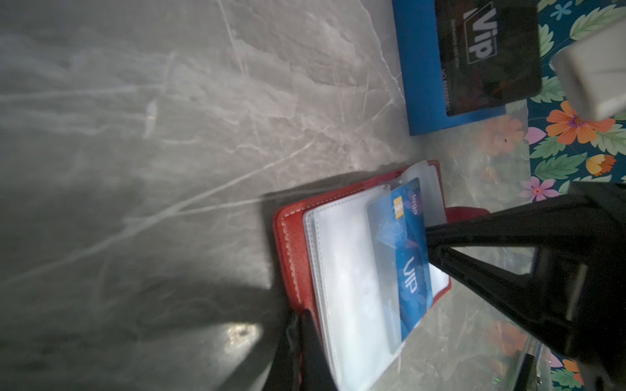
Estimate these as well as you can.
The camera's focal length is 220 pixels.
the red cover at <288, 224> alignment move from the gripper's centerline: Left by 0.006 m; up by 0.040 m.
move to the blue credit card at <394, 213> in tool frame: Right by 0.051 m; up by 0.025 m; forward by 0.043 m.
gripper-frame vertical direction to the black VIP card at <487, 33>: Up.
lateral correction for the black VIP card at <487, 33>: Right.
